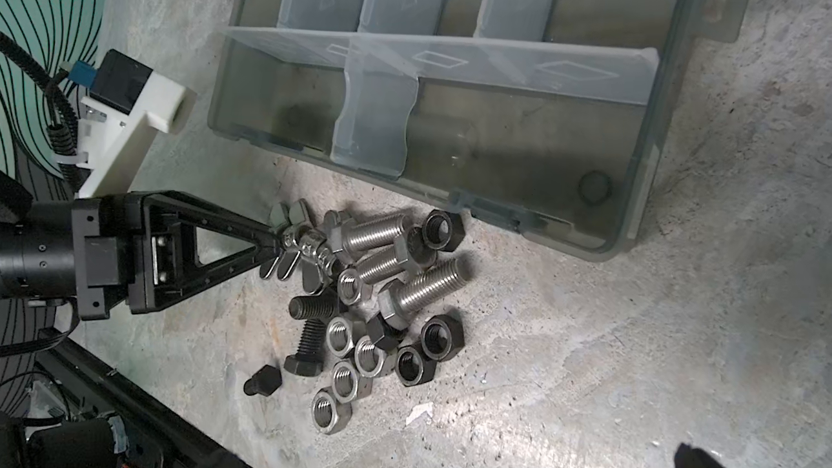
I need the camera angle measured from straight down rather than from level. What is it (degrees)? 39 deg.
